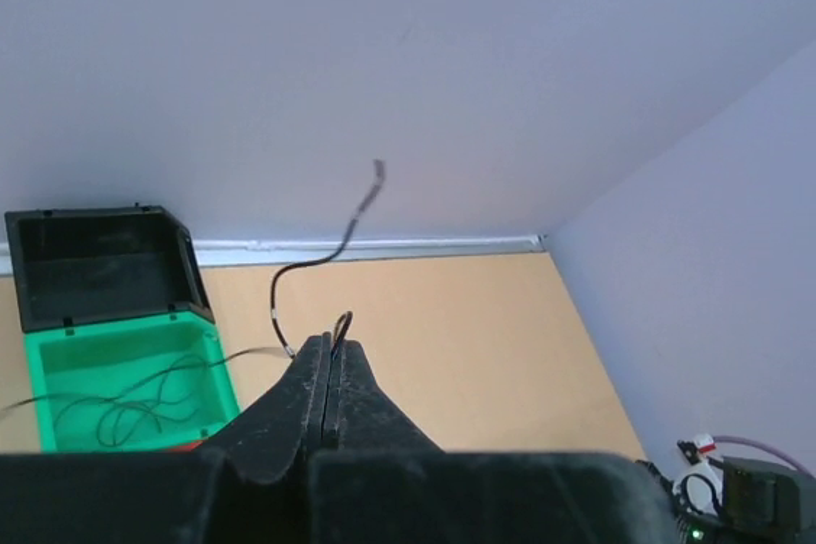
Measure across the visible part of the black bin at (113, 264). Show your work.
Actual size ≈ 17.5 cm
Edge pixels: (13, 272), (195, 259)
Size in the image = √((195 - 13)² + (272 - 259)²) = 182 px
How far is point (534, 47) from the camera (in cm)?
53.8
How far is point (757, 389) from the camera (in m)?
0.748
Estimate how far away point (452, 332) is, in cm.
79.5
